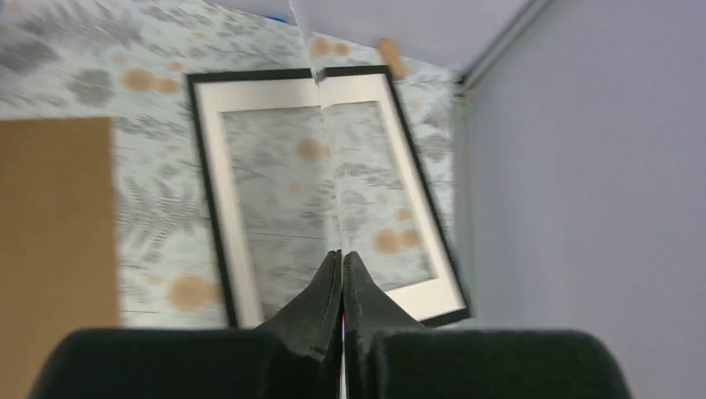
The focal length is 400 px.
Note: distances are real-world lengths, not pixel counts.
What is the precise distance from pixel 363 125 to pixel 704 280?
0.46 metres

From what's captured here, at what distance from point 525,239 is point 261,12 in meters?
0.55

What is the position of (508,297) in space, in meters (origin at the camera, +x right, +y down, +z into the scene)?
(0.226, 0.143, 0.575)

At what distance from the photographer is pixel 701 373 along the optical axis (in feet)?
1.11

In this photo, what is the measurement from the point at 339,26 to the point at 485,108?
0.970 ft

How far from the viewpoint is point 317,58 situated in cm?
66.6

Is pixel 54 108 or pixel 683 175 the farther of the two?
pixel 54 108

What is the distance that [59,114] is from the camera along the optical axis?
20.00 inches

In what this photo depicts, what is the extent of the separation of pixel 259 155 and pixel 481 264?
381 mm

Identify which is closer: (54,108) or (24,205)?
(24,205)

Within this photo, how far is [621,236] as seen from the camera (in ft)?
1.40

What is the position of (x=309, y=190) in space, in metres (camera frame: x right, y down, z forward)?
(-0.064, -0.012, 0.578)

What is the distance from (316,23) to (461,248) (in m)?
0.45

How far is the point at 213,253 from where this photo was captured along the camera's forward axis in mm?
507

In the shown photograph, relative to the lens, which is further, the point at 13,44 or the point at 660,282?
the point at 13,44

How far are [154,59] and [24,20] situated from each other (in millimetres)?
172

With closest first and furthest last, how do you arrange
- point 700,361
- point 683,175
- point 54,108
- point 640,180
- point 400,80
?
point 700,361 → point 683,175 → point 640,180 → point 54,108 → point 400,80

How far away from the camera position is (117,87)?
1.789 ft

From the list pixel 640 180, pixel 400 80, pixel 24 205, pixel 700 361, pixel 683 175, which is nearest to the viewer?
pixel 700 361

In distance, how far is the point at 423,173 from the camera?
640 millimetres

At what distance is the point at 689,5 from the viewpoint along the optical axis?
0.40m

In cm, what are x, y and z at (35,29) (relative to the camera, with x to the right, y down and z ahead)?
(-43.9, -23.5, 53.8)

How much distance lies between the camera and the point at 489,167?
0.67 m
